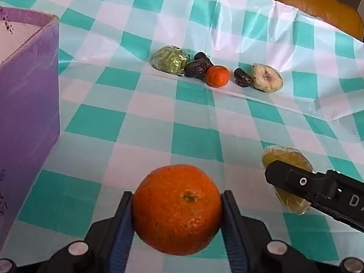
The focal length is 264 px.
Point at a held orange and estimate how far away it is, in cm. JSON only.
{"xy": [177, 210], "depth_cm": 10.1}
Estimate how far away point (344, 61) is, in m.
0.487
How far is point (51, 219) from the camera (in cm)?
17.6
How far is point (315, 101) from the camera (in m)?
0.469
